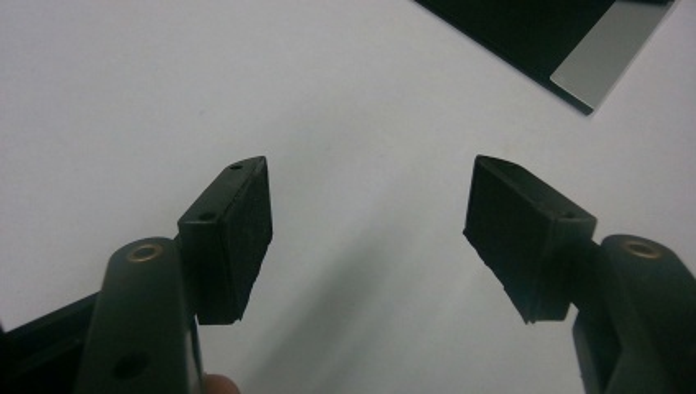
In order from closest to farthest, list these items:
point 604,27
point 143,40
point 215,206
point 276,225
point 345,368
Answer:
1. point 215,206
2. point 345,368
3. point 276,225
4. point 143,40
5. point 604,27

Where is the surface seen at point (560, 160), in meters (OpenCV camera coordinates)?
(0.110, -0.019, 0.182)

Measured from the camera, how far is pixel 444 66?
0.201m

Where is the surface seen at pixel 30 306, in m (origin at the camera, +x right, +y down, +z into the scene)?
(-0.116, 0.040, 0.130)

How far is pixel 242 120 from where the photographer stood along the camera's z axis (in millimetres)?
173

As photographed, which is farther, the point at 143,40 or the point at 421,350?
the point at 143,40

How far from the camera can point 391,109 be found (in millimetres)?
185

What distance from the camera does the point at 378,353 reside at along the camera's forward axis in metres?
0.135

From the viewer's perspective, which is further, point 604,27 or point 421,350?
point 604,27

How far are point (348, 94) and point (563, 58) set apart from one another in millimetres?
133

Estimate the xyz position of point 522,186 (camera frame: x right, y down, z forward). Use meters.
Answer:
(0.043, -0.002, 0.086)

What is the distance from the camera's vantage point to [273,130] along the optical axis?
17.3cm

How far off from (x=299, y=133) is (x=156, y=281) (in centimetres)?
11.9

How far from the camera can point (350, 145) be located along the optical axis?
173 millimetres

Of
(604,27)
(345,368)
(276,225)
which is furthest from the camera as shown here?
(604,27)

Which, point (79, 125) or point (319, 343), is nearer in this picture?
point (319, 343)

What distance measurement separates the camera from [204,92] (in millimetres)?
178

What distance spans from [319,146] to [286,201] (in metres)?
0.032

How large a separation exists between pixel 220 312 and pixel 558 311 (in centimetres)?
7.6

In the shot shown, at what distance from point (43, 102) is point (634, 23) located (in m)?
0.341

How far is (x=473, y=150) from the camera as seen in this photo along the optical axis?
179 mm

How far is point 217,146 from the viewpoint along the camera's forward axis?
16.6 centimetres

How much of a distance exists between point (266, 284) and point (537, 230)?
0.102m
